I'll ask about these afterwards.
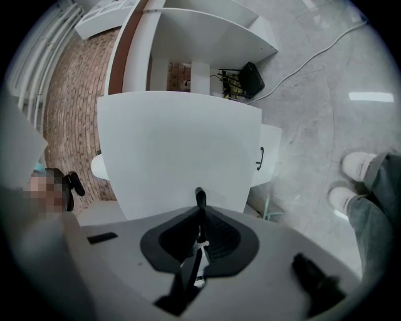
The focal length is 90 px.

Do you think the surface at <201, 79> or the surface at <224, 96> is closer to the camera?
the surface at <201, 79>
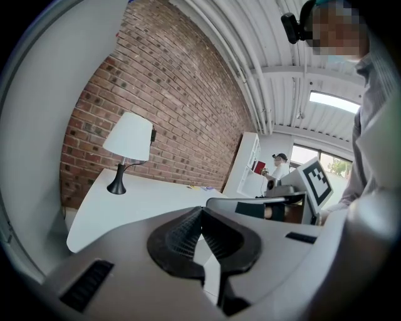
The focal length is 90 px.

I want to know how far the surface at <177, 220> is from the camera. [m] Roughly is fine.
~0.07 m
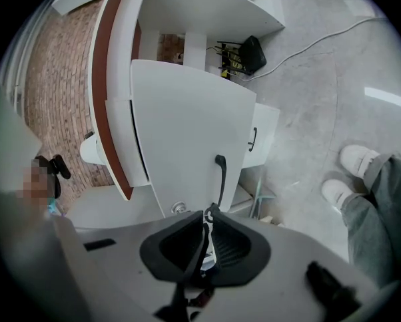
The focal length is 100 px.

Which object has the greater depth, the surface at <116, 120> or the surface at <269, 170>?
the surface at <269, 170>
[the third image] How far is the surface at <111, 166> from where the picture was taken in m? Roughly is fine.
~0.25 m
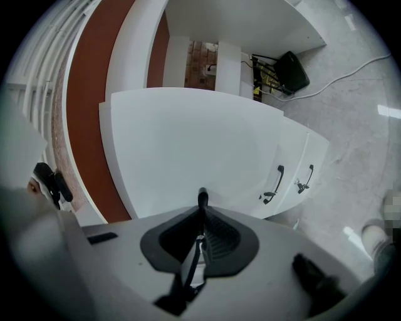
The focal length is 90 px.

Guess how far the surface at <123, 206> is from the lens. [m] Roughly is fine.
~0.17 m
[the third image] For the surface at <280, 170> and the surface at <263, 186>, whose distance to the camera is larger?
the surface at <263, 186>
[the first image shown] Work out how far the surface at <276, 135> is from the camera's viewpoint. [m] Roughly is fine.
~0.42 m
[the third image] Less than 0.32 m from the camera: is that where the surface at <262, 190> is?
no
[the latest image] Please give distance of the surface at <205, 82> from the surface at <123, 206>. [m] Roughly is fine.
~0.86 m
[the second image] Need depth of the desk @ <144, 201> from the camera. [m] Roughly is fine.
~0.42 m
